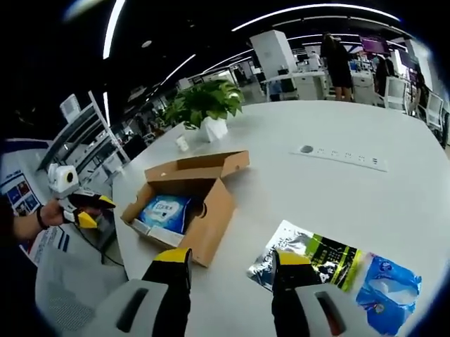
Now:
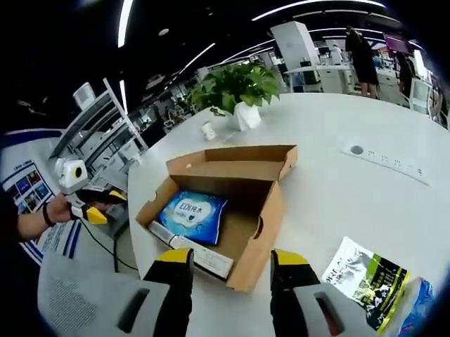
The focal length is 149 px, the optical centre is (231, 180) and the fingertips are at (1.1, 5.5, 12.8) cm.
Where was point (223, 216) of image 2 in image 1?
[188, 211]
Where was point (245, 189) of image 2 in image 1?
[202, 189]
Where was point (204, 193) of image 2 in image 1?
[174, 195]
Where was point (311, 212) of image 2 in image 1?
[257, 203]
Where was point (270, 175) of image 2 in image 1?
[215, 175]
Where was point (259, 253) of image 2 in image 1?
[206, 231]
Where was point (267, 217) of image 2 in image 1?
[210, 204]
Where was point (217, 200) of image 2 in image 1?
[183, 199]
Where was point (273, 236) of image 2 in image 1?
[222, 222]
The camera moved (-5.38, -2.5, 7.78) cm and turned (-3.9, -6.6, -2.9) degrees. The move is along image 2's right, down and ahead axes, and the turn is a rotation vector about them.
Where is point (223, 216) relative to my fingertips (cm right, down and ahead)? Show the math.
Same point in image 1: (188, 211)
Lens distortion: too large to triangulate
Depth by eye ≈ 31.5 cm
Right of the camera = (x - centre x) · depth / focal length = (223 - 231) · 31.5 / 149 = -1.7 cm
Down from the camera = (y - centre y) · depth / focal length = (216 - 180) · 31.5 / 149 = 7.6 cm
From the fingertips = (right, down, depth) - fingertips = (-1.7, 7.6, 31.5) - (1.1, 5.5, 12.8) = (-2.8, 2.1, 18.7) cm
Would closing now pinch that exact spot? no
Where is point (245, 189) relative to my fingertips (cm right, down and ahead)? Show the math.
Same point in image 1: (202, 189)
Lens distortion: small
Without the rotation = (202, 189) rotated by (3.9, 6.6, 2.9) degrees = (219, 178)
Parallax in x = 219 - 245 = -26 px
Pixels from centre = 219 - 231 = -12 px
Depth = (focal length · move right - pixels from centre · move ahead) / parallax = (149 · (-5.38) - (-12) · 7.78) / (-26) = (-801.62 - (-93.36)) / (-26) = -708.26 / (-26) = 27.2 cm
Right of the camera = (x - centre x) · depth / focal length = (245 - 231) · 27.2 / 149 = 2.6 cm
Down from the camera = (y - centre y) · depth / focal length = (189 - 180) · 27.2 / 149 = 1.6 cm
From the fingertips = (right, down, depth) - fingertips = (2.6, 1.6, 27.2) - (1.1, 5.5, 12.8) = (1.5, -3.9, 14.4) cm
Would closing now pinch that exact spot? no
